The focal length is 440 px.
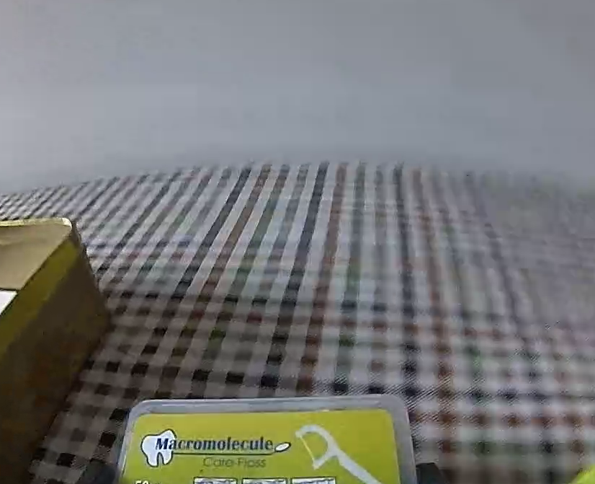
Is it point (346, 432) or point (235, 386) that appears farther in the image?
point (235, 386)

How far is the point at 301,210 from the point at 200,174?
0.108 m

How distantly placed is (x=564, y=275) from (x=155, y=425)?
0.247 metres

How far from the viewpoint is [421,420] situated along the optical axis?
0.515 ft

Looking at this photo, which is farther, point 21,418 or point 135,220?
point 135,220

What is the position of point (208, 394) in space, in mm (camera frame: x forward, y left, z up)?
(169, 36, -61)

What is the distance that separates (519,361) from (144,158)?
1.074 feet

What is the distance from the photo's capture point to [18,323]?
5.73 inches

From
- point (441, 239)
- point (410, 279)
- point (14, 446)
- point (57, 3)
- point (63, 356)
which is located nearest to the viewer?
point (14, 446)

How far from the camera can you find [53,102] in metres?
0.342

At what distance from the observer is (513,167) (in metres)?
0.342

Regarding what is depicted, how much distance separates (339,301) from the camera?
0.217 m

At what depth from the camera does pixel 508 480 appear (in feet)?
0.431

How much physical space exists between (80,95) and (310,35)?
0.196m

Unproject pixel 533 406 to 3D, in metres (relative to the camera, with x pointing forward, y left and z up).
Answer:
(0.159, -0.102, -0.063)

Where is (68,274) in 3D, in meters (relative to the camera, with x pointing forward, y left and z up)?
(0.179, 0.101, -0.011)

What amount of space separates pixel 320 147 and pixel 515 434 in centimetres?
26.3

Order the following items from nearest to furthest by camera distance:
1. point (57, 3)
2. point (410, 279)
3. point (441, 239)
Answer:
point (410, 279)
point (441, 239)
point (57, 3)

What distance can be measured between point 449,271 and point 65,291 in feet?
0.649

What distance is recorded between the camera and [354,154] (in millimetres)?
355

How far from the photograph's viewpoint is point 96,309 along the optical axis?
0.200 meters

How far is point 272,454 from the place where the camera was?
0.097m

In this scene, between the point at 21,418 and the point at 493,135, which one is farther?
the point at 493,135
